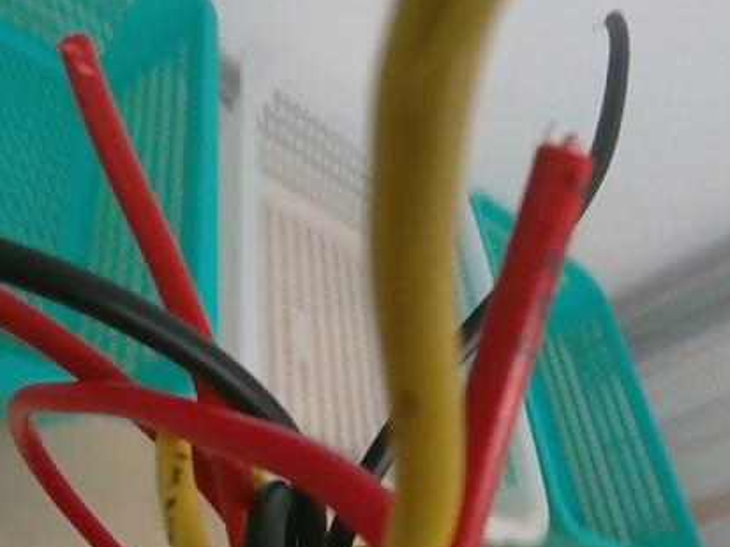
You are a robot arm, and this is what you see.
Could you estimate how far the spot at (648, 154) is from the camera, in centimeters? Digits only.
82.0
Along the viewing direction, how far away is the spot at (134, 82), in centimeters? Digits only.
49.0
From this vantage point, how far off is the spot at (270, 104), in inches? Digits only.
21.7
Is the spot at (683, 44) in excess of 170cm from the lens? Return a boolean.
false
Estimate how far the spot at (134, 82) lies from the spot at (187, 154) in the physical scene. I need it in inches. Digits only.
5.1
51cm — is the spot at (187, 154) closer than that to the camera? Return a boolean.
true
